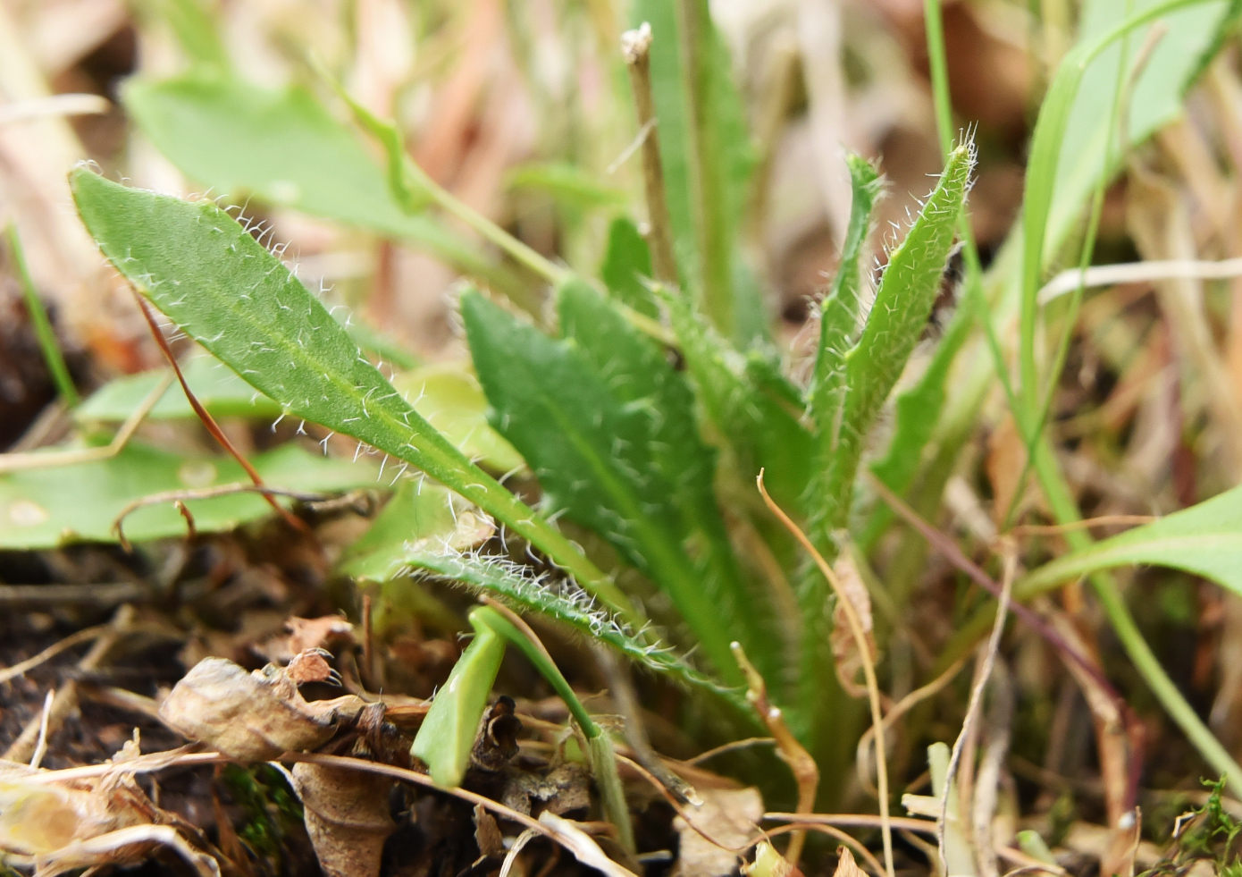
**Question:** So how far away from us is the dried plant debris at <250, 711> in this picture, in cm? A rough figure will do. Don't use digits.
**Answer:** Nine centimetres.

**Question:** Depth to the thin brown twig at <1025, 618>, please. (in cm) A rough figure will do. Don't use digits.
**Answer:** Eleven centimetres.

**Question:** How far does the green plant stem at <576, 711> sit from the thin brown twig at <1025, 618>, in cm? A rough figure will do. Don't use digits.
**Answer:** Four centimetres.

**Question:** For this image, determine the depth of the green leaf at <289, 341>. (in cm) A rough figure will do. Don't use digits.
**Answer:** Ten centimetres.

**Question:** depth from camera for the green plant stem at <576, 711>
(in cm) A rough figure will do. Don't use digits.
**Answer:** Ten centimetres.

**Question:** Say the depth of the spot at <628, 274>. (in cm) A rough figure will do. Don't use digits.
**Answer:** Thirteen centimetres.

